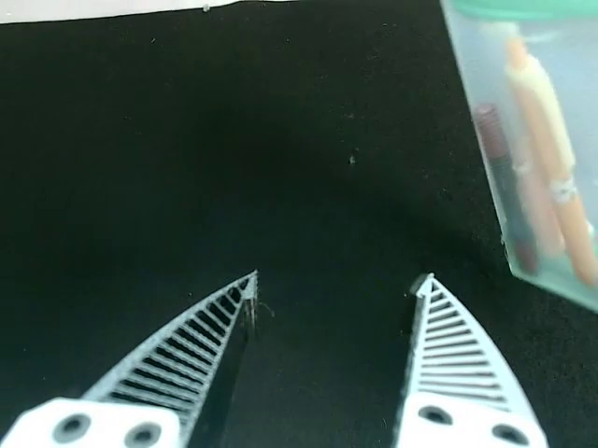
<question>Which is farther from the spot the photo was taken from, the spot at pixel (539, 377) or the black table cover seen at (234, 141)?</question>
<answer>the black table cover seen at (234, 141)</answer>
